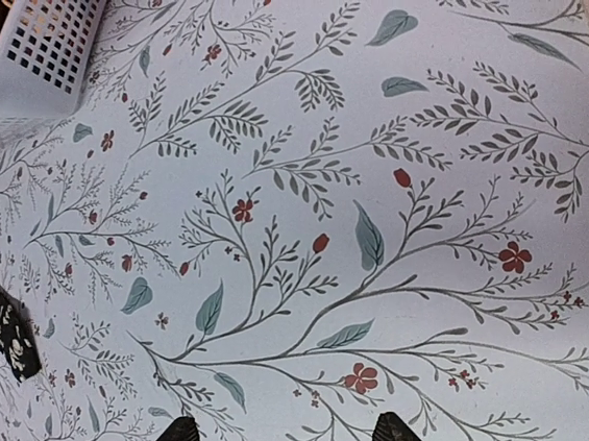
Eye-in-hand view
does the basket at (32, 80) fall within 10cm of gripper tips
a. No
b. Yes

a

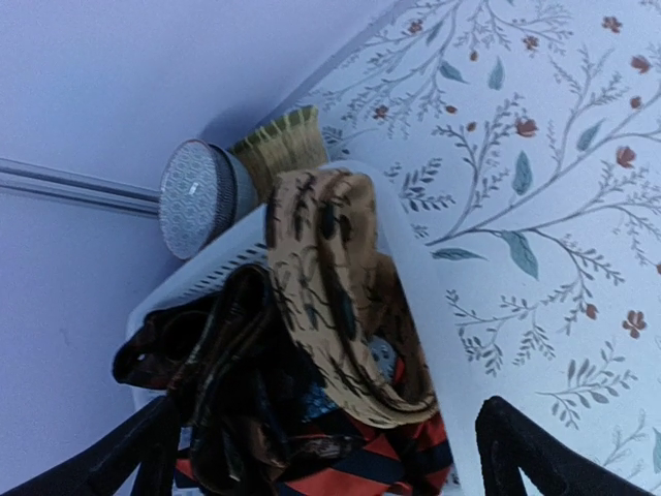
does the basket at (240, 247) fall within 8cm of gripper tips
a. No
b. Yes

a

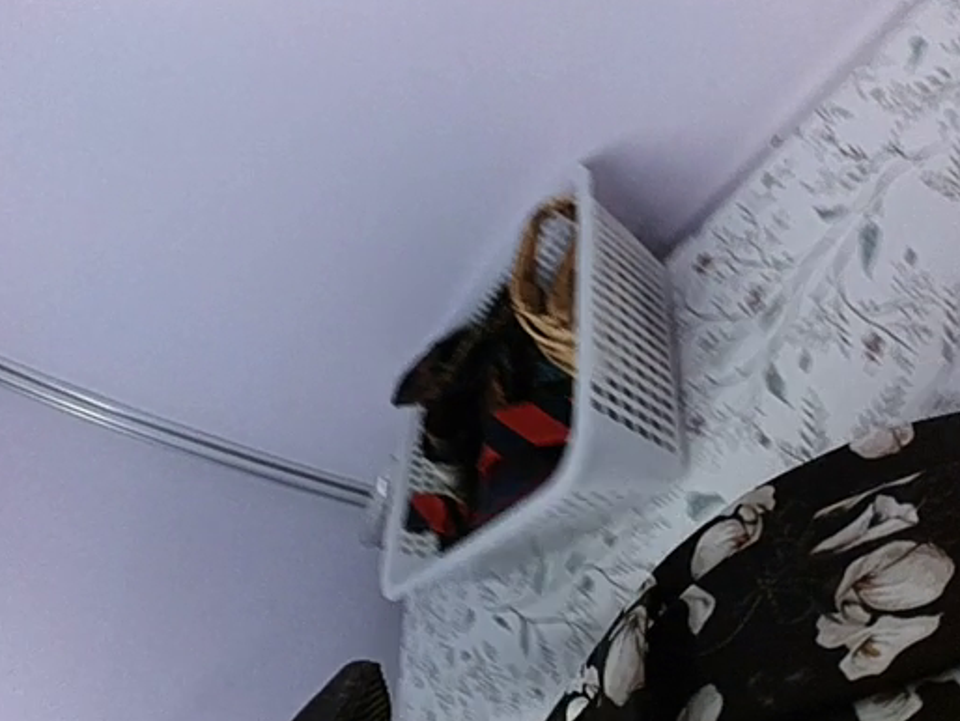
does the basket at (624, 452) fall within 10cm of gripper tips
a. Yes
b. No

b

